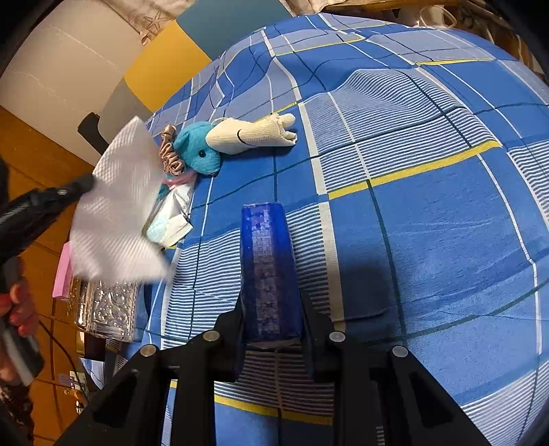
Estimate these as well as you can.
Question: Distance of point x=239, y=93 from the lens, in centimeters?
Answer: 35.0 centimeters

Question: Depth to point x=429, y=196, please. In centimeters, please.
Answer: 10.9 centimeters

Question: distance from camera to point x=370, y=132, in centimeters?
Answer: 15.4 centimeters

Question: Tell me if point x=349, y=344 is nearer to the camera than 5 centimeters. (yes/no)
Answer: no

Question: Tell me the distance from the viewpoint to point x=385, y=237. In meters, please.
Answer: 0.119 meters

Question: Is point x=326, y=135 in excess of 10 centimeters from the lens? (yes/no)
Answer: yes

